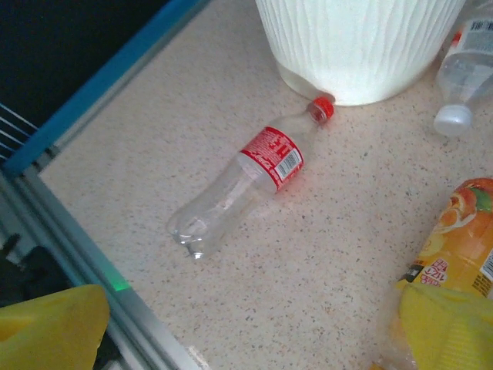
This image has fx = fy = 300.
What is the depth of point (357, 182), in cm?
34.3
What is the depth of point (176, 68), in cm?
49.6
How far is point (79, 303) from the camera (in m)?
0.08
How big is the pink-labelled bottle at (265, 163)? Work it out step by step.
Real size: about 24.0 cm
Endpoints: (182, 244), (330, 102)
Size in the image = sqrt((330 - 182)^2 + (244 - 102)^2) = 205 px
